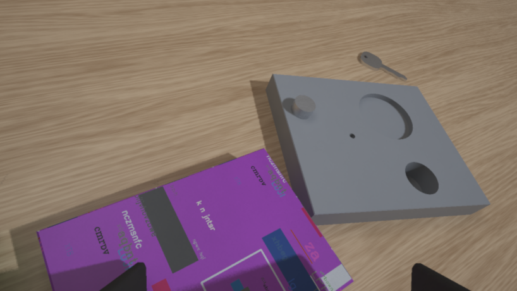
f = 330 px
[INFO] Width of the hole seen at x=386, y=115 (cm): 4.5
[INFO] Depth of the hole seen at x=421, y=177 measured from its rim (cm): 1.6
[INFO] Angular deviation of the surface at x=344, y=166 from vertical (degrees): 90
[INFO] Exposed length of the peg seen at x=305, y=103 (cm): 0.8
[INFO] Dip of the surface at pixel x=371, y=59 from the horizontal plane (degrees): 0
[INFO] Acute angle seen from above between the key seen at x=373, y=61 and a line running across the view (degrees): 25
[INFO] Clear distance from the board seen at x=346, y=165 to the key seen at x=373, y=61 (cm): 2.8
